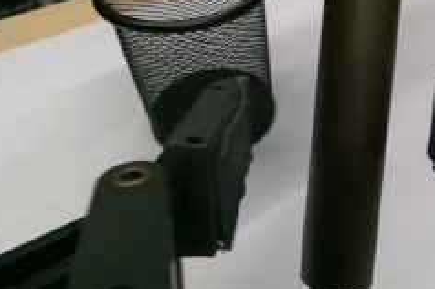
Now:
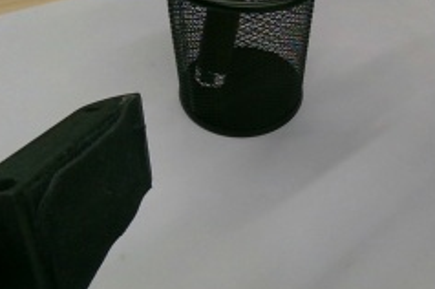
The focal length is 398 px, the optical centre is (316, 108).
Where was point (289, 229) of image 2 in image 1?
[247, 255]
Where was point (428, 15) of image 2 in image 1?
[419, 22]
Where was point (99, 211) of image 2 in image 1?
on the gripper
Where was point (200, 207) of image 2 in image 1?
hidden
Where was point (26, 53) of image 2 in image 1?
[14, 90]
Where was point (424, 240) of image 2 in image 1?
[395, 264]
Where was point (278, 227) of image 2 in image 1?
[236, 253]
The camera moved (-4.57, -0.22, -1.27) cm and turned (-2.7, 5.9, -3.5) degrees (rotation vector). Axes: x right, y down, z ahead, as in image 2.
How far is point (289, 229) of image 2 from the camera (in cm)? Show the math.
Match in image 1: (247, 255)
Lens distortion: small
With the camera's turn undone = (247, 255) rotated by (2.7, -5.9, 3.5) degrees = (197, 232)
Shift in x = 197 - 289 = -92 px
Pixels from centre = 197 - 316 = -119 px
Depth = (focal length × move right - pixels from centre × move ahead) / shift = (398 × (-4.57) - (-119) × (-1.27)) / (-92) = (-1818.86 - 151.13) / (-92) = -1969.99 / (-92) = 21.4 cm
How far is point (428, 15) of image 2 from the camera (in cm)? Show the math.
Match in image 1: (419, 22)
Lens distortion: small
With the camera's turn undone = (419, 22) rotated by (2.7, -5.9, 3.5) degrees = (383, 9)
Shift in x = 383 - 428 = -45 px
Pixels from centre = 383 - 316 = 67 px
Depth = (focal length × move right - pixels from centre × move ahead) / shift = (398 × (-4.57) - 67 × (-1.27)) / (-45) = (-1818.86 - (-85.09)) / (-45) = -1733.77 / (-45) = 38.5 cm
